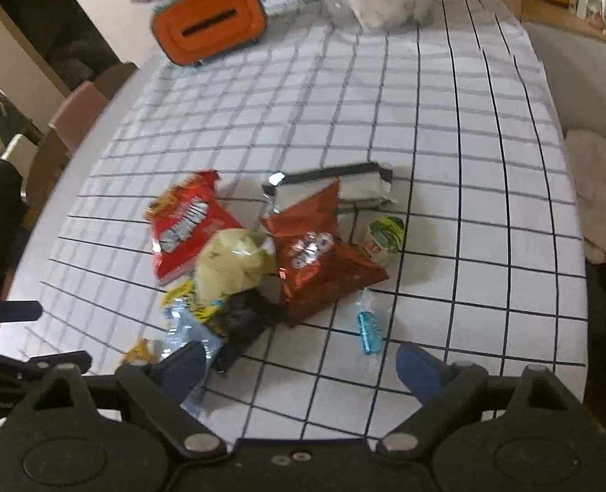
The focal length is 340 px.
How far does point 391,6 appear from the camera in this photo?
40.3cm

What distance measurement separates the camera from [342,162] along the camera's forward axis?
342 millimetres

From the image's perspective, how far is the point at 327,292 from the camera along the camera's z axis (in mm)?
260

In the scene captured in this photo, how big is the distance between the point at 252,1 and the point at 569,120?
2.199 ft

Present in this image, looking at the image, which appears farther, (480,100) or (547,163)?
(480,100)

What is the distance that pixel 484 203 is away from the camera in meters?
0.28

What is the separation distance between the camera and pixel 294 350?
0.867 ft

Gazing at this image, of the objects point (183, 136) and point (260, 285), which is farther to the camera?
point (183, 136)

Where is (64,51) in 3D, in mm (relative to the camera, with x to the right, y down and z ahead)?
(-2361, -1996, 2290)

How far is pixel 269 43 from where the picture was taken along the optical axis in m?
0.51

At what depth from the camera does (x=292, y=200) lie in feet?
1.02

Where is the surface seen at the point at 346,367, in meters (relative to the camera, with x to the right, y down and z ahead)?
(0.034, 0.094, 0.247)

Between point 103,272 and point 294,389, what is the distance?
284 millimetres

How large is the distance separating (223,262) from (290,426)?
14.1cm

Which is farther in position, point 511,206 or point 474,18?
point 474,18

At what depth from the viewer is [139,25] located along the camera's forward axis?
2.878 ft

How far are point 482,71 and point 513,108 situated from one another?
7.9 cm
